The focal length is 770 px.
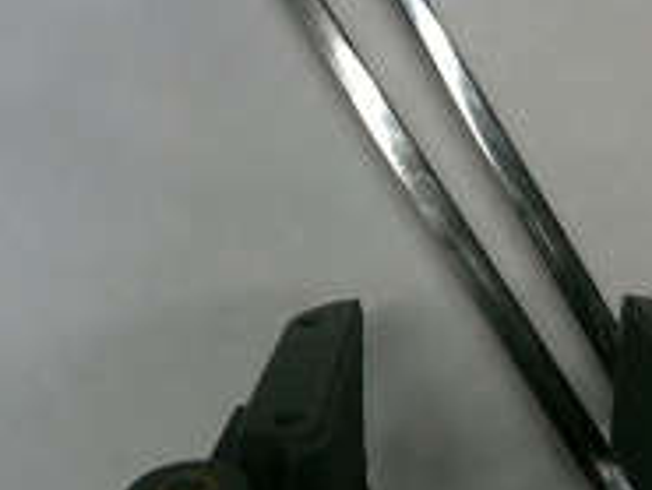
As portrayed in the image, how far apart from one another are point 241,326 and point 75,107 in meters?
0.041

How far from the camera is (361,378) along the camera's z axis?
0.103 metres

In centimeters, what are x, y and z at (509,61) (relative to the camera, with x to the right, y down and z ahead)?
(2.8, -2.8, 11.6)

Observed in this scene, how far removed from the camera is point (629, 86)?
4.49 inches

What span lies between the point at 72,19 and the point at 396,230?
57mm

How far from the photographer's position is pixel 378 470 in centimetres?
11.2

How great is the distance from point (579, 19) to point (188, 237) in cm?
6.8

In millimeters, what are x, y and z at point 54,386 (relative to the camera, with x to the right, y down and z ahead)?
(-39, 21, 117)

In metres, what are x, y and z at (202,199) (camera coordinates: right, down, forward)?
(-0.018, -0.007, 0.118)

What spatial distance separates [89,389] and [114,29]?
0.175 ft

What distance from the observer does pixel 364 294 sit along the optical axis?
0.115 metres

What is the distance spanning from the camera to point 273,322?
0.115 m

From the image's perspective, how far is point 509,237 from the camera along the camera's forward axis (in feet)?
0.373

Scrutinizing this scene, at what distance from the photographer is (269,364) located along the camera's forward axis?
0.270 feet

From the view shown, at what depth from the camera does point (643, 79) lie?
114 mm

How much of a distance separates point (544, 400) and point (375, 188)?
0.041 metres

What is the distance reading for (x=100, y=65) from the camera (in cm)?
12.1
